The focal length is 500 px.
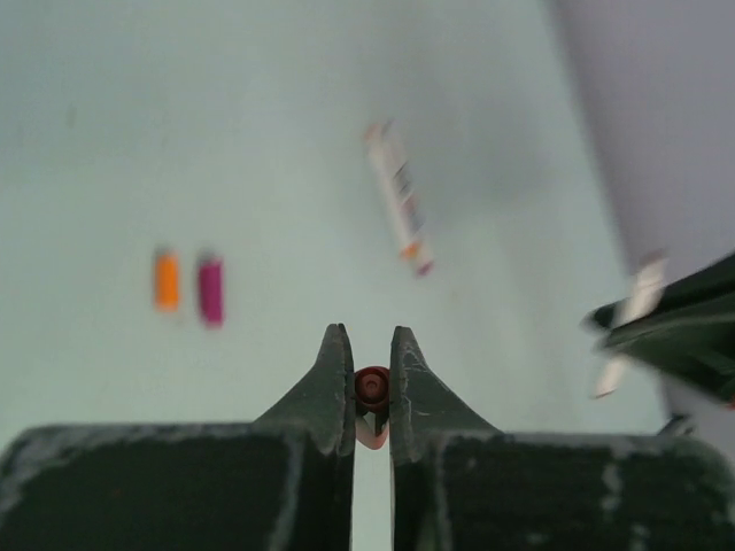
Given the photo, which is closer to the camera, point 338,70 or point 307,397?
point 307,397

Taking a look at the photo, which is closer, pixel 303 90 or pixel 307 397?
pixel 307 397

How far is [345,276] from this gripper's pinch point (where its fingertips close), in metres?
0.241

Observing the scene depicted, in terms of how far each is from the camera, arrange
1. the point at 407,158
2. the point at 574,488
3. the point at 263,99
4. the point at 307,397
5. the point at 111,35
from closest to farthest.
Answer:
the point at 574,488 → the point at 307,397 → the point at 111,35 → the point at 263,99 → the point at 407,158

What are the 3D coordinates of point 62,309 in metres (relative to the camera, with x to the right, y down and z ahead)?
(-0.168, 0.019, 0.277)

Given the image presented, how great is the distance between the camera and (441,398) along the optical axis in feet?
0.291

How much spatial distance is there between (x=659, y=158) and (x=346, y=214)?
1.479 ft

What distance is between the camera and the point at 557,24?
65.0cm

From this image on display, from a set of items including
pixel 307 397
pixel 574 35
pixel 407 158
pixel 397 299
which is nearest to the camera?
pixel 307 397

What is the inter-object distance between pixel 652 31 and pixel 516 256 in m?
0.336

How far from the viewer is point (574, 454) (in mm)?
33

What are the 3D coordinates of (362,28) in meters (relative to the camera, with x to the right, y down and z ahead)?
(-0.004, -0.221, 0.440)

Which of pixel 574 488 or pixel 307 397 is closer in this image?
pixel 574 488

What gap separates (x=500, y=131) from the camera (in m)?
0.535

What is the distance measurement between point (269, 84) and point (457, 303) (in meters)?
0.246

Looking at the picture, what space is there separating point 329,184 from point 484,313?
0.646 ft

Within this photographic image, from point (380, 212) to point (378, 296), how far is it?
0.236 ft

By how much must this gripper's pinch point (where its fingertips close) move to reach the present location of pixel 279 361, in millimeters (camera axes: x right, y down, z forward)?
(-63, 42, 197)

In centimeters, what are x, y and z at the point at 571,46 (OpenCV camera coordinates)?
(27.5, -30.9, 65.2)

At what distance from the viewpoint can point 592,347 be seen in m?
0.575

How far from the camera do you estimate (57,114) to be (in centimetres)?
29.1

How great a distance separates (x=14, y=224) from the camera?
270 mm

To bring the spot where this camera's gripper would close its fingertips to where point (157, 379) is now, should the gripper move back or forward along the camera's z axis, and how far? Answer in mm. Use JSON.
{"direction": "forward", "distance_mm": 150}

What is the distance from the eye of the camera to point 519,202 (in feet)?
1.756

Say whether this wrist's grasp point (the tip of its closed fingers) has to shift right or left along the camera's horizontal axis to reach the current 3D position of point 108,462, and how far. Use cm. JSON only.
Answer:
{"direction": "left", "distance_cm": 2.0}

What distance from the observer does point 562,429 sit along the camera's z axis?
0.516m

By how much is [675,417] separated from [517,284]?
377 millimetres
